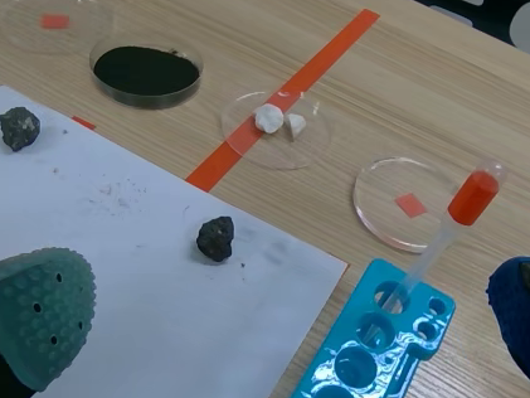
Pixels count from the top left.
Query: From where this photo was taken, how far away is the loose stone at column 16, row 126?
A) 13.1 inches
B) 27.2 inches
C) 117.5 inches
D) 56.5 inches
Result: A
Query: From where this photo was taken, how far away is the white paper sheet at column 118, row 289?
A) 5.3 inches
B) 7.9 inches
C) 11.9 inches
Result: C
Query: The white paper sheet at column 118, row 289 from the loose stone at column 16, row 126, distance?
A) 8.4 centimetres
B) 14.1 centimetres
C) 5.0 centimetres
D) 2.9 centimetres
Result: B
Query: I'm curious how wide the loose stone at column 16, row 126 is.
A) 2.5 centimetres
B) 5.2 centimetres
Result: A
